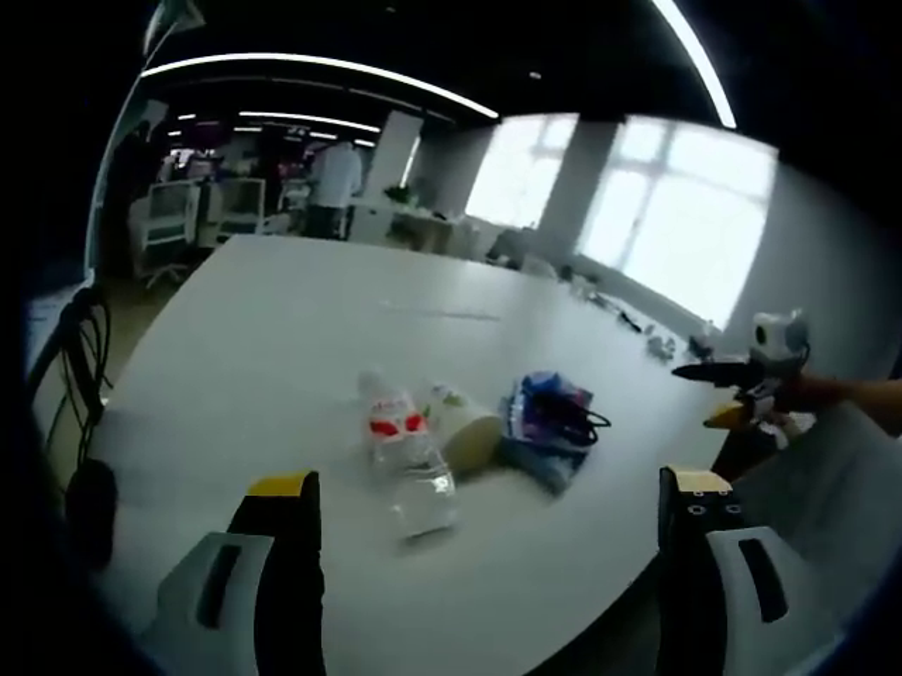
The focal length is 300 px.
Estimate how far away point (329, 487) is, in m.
0.208
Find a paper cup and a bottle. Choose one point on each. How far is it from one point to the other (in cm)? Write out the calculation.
Paper cup: pixel (465, 430), depth: about 25.3 cm
Bottle: pixel (412, 472), depth: about 21.5 cm
Difference across the image: about 4.8 cm
Depth difference = 25.3 - 21.5 = 3.8 cm
Straight-line distance = sqrt(difference across the image^2 + depth difference^2) = sqrt(4.8^2 + 3.8^2) = 6.1 cm
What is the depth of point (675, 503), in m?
0.078
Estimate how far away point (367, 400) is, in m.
0.261
